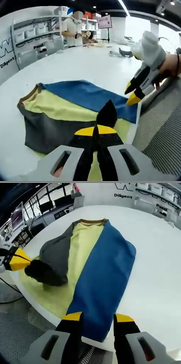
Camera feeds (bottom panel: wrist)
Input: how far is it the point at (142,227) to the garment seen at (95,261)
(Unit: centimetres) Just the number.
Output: 35.5
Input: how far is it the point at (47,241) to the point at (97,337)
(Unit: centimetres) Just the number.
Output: 36.0
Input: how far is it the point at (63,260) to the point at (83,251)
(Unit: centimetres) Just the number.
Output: 6.4
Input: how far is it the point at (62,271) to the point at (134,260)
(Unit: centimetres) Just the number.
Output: 19.8
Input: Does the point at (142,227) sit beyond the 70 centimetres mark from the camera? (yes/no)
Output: No
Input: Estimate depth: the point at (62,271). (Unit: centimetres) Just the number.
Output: 20.3
